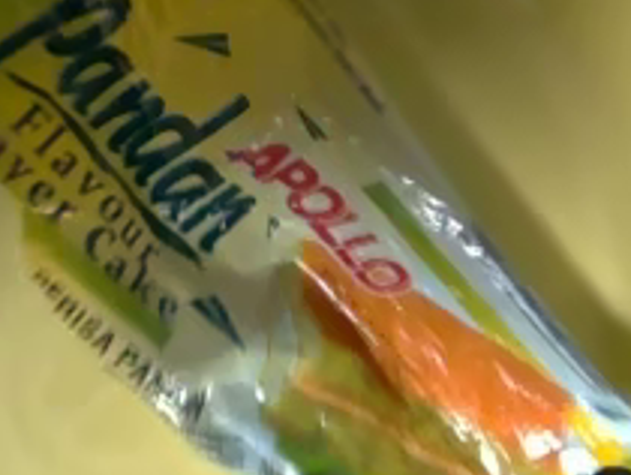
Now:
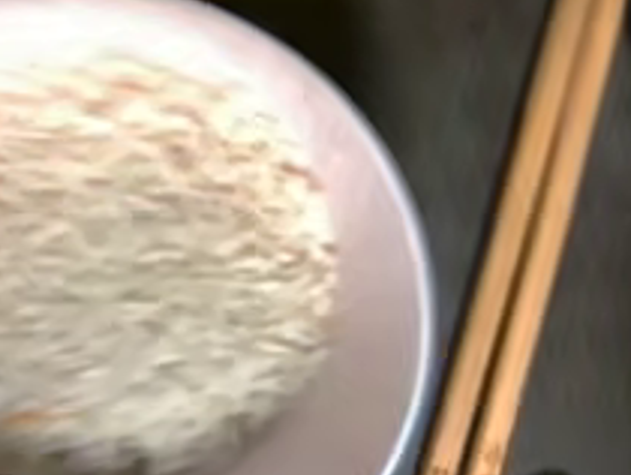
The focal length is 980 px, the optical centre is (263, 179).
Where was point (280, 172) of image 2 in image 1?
out of view
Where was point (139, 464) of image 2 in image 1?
out of view
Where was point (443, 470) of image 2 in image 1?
out of view
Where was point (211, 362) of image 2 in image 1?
out of view
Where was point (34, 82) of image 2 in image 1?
out of view
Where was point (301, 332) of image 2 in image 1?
out of view
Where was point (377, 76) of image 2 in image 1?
out of view
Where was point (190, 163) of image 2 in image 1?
out of view
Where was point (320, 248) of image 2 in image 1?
out of view
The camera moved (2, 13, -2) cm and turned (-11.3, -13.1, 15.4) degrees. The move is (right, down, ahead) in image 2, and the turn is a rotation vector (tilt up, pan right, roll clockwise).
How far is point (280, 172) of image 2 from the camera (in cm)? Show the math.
Match in image 1: out of view, so can't triangulate
Depth ≈ 19.3 cm
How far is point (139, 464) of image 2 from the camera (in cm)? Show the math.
Match in image 1: out of view, so can't triangulate
Depth ≈ 21.4 cm
